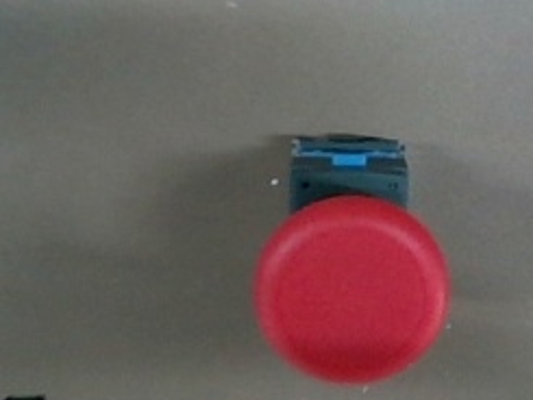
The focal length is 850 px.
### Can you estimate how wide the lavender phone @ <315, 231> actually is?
not in frame

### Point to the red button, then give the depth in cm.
<349, 290>, 16.3 cm

